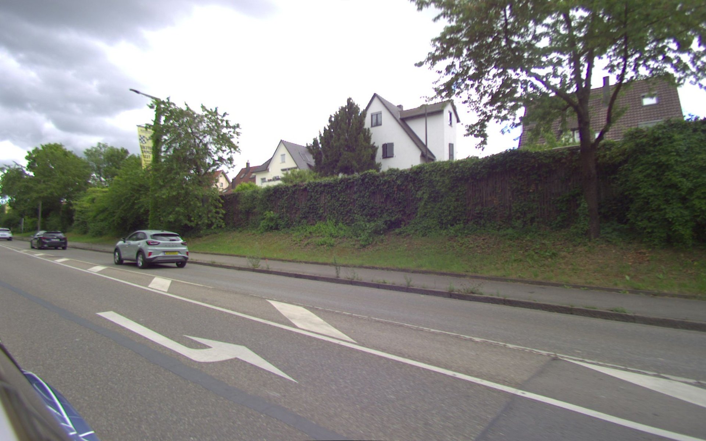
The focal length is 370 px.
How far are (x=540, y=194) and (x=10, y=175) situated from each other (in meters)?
77.9

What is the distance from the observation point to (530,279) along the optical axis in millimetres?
10217

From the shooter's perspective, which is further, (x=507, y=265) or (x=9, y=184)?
(x=9, y=184)

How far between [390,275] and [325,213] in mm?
9211

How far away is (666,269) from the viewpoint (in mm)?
9331

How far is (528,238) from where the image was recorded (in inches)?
515

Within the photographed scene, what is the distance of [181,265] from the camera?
45.2 ft

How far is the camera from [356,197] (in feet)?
63.8

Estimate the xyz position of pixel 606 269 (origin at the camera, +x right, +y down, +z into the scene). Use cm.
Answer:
(715, 135, 1015)

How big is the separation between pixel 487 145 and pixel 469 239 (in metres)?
4.12

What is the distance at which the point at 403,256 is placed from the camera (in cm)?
1452

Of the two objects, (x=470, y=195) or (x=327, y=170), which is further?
(x=327, y=170)

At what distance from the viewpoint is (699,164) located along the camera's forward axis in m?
9.73

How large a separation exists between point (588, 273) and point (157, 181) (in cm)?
2426

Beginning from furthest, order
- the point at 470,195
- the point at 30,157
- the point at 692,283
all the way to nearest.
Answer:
the point at 30,157 > the point at 470,195 > the point at 692,283

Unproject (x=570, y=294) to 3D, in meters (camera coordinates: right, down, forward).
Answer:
(5.27, 1.73, 8.68)

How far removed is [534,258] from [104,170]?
6593cm

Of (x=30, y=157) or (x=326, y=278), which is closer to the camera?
(x=326, y=278)

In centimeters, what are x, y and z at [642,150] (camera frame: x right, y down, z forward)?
(863, -196, 1071)

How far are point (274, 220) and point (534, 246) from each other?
1526 centimetres

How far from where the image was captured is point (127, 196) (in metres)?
30.3

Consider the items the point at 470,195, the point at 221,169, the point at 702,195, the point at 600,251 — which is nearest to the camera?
the point at 702,195

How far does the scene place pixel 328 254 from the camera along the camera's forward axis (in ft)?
56.0
